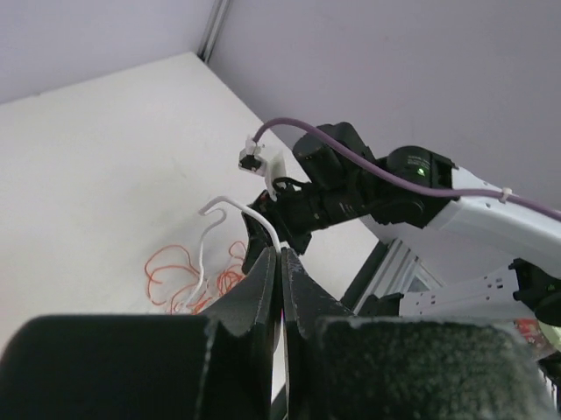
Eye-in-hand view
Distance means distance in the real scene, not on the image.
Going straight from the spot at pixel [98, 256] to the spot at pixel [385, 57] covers 25.9 inches.
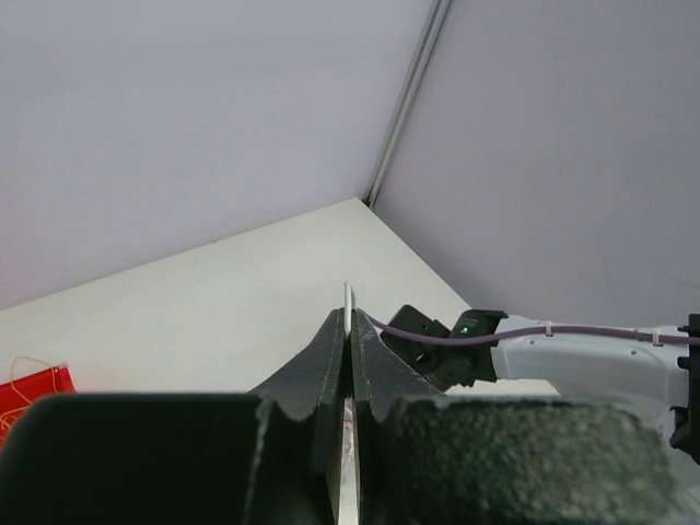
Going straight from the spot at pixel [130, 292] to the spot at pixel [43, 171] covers 10.0 inches.
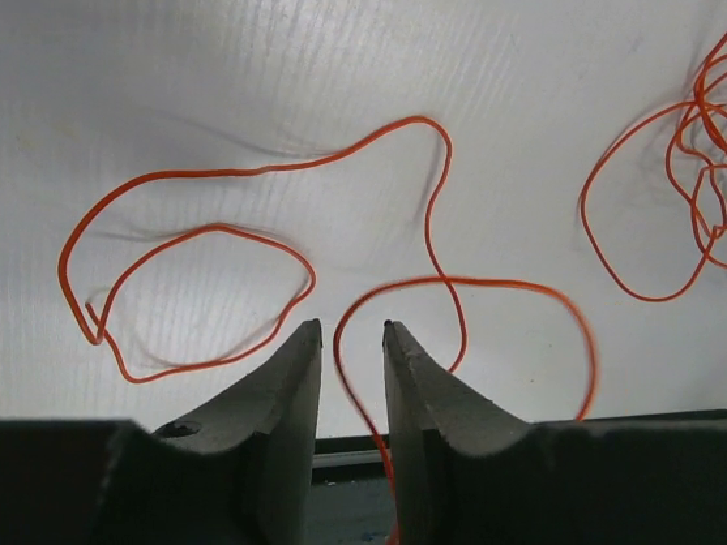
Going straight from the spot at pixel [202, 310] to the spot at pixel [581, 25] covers 6.9 inches.
